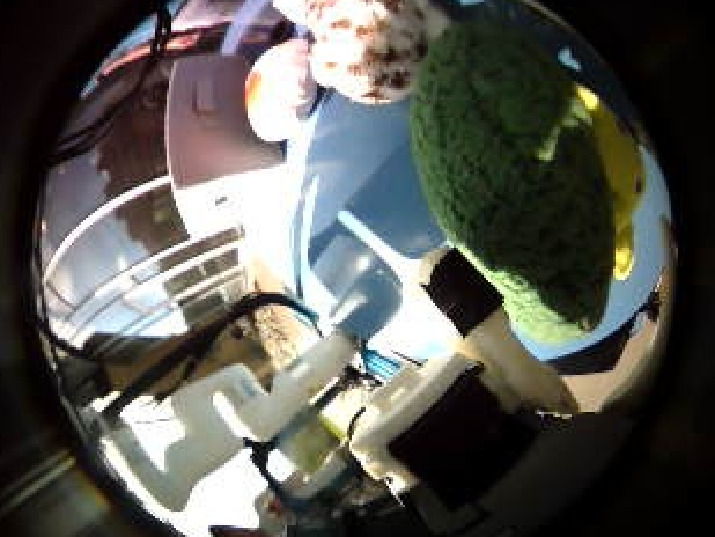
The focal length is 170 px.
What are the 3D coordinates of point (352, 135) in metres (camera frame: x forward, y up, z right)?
(0.147, 0.132, -0.004)

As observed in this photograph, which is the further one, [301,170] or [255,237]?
[255,237]

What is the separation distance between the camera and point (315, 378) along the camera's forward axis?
1.124ft

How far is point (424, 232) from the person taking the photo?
15.3cm

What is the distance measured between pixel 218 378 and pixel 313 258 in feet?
1.113

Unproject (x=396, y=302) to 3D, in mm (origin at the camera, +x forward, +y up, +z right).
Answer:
(215, -42, 49)

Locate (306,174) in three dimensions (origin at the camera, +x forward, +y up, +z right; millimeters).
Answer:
(215, 127, -69)

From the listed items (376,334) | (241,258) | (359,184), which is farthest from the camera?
(241,258)

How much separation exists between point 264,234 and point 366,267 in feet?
1.022

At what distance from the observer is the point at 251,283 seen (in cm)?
429.7

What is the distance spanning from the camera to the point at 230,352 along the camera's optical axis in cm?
440.4

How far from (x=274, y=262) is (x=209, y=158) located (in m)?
0.315

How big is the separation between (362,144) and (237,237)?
3161 millimetres

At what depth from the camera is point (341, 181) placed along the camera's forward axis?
0.605 feet

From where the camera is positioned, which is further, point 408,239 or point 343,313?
point 343,313

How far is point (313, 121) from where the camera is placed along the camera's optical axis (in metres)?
0.164

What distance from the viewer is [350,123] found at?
142 mm

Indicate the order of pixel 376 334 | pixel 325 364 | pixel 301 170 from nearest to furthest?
pixel 301 170 → pixel 376 334 → pixel 325 364

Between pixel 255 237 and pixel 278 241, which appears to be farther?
pixel 255 237

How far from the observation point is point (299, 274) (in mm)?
364

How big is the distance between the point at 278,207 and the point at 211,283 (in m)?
4.038

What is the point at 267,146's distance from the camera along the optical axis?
20.4 cm

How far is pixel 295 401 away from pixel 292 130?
468mm
